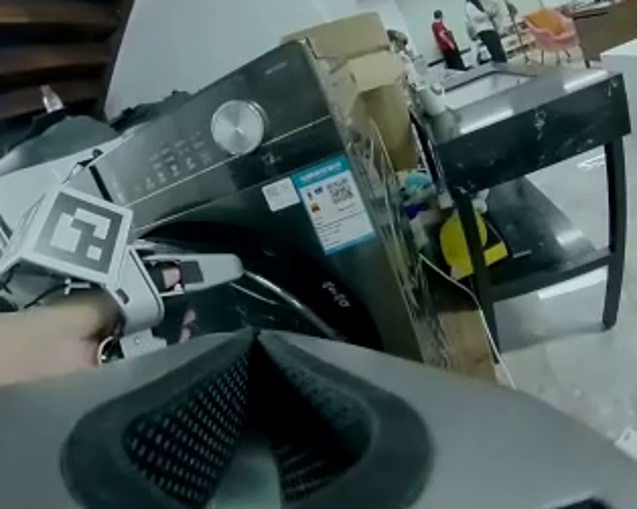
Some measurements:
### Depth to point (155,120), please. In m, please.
Looks like 0.350 m.

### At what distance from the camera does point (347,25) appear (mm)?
It's 1491 mm away.

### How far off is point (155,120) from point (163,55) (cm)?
Looks like 189.8 cm.

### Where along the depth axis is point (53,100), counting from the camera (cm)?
Roughly 85.1 cm from the viewpoint.

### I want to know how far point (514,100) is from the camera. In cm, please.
Depth: 76.6 cm.

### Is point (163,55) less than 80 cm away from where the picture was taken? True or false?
false

